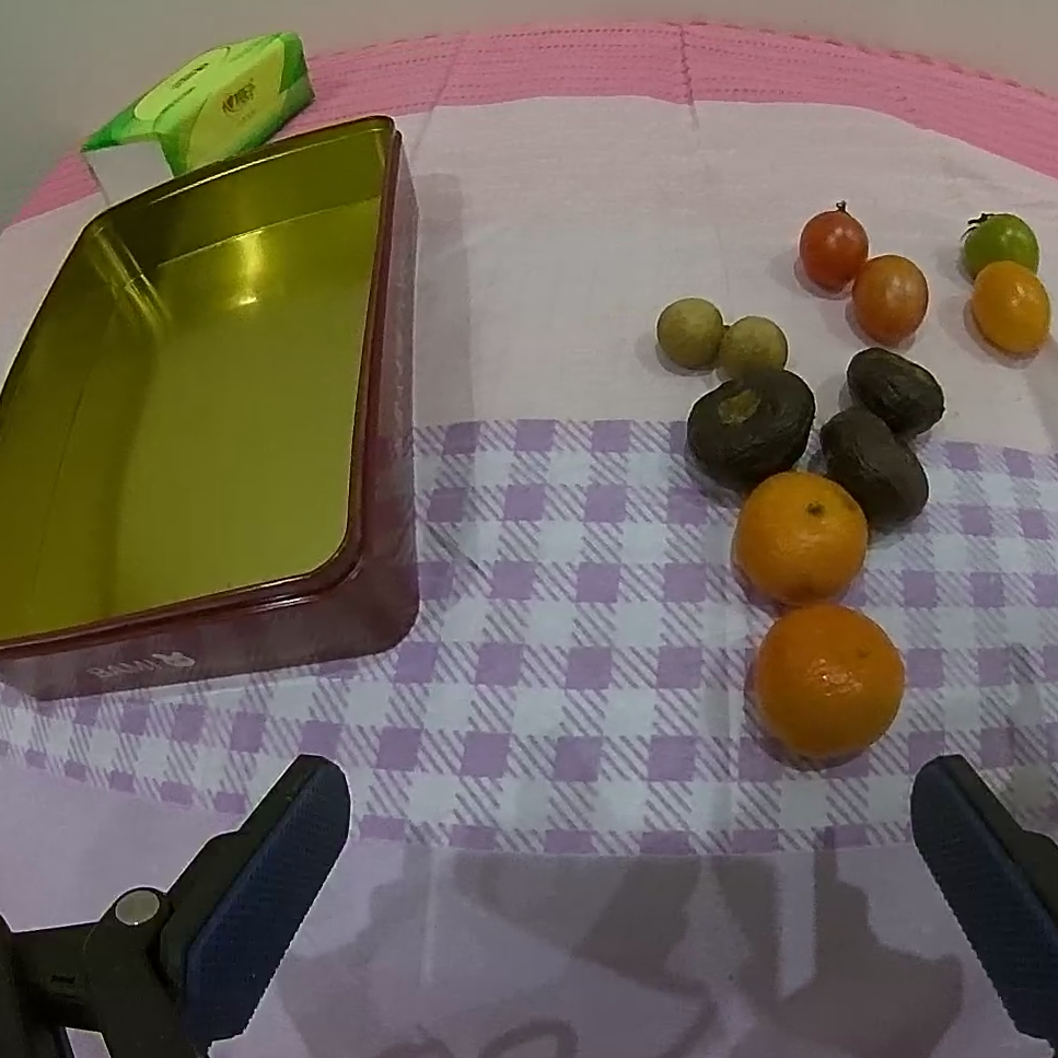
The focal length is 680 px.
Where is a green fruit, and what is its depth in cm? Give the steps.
Location: (692, 328)
Edge pixels: (658, 322), (721, 340)
Apparent size = √((721 - 658)² + (340 - 322)²) = 66 px
True size ≈ 2.3 cm
Depth = focal length · true size / apparent size = 680 · 2.3 / 66 = 23.7 cm
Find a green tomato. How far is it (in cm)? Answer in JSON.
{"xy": [996, 234], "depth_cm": 24.0}
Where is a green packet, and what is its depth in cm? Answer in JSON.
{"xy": [218, 106], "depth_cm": 27.3}
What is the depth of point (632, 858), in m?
0.17
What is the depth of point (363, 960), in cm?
15.3
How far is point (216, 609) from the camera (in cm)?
14.7
